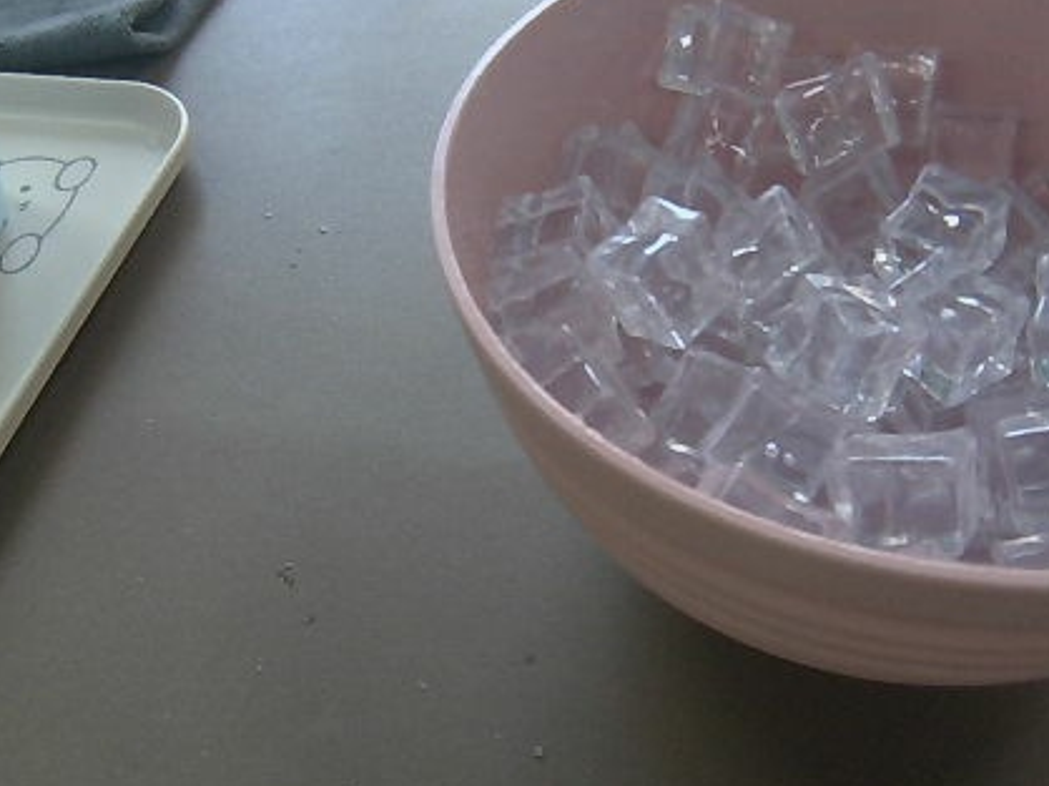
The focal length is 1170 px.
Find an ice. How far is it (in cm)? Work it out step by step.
Position in the image: (907, 493)
Opposite edges: (832, 496), (980, 492)
Size in the image = √((980 − 832)² + (496 − 492)²) = 148 px
Physical size ≈ 2.7 cm
Distance = focal length × physical size / size in the image = 1170 × 2.7 / 148 = 21.3 cm
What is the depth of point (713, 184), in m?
0.28
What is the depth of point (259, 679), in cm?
27.8
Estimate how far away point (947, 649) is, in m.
0.19
